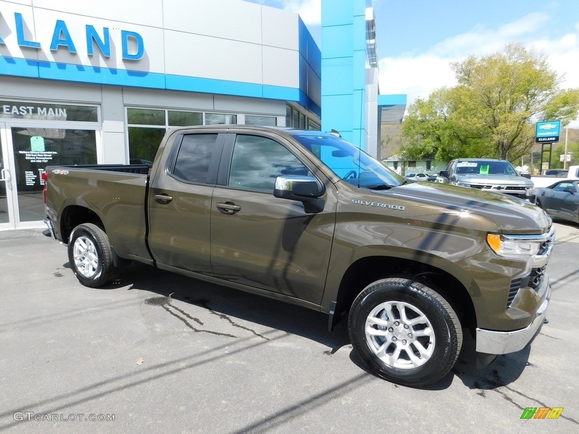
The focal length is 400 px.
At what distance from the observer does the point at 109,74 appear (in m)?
9.48

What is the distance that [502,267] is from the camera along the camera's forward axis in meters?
2.59

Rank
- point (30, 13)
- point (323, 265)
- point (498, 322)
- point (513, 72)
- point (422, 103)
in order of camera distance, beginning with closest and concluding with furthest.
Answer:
point (498, 322) → point (323, 265) → point (30, 13) → point (513, 72) → point (422, 103)

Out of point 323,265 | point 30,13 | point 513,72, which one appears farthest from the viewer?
point 513,72

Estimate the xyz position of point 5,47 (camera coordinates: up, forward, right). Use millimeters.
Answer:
(3584, 8445, -6002)

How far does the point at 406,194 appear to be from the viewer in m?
3.14

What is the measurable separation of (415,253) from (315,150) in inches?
52.0

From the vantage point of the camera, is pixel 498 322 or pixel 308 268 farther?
pixel 308 268

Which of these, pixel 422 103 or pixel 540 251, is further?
pixel 422 103

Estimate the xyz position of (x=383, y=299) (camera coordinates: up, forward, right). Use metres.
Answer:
(-0.61, 2.97, 0.70)

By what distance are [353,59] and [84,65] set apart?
7.07 meters

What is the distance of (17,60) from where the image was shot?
8.52 meters

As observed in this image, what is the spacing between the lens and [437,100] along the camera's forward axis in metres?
50.2

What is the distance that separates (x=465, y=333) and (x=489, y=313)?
1.39 meters

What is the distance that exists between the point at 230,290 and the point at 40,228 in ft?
22.1

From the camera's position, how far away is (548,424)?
257 centimetres

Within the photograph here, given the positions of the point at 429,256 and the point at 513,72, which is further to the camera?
the point at 513,72

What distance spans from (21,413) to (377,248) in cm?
264

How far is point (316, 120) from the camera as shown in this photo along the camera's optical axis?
19.3m

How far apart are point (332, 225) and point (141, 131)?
28.3 feet

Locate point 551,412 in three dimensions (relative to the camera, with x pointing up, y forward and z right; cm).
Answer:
(-132, 270, 177)

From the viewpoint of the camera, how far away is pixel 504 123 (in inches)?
1409

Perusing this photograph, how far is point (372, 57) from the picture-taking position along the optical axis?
805 inches
